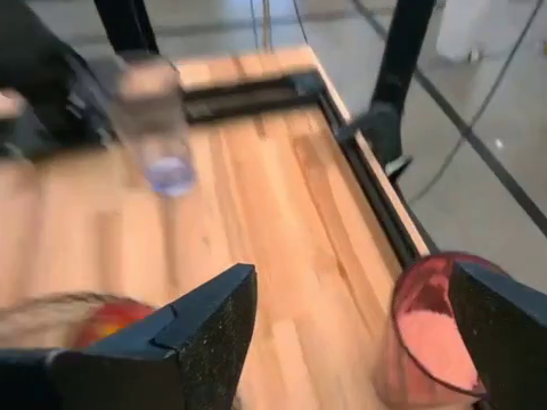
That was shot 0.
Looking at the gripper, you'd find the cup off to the left in this shot.
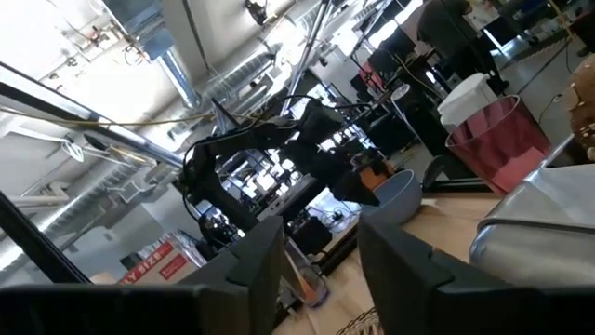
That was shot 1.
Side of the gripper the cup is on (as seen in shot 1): right
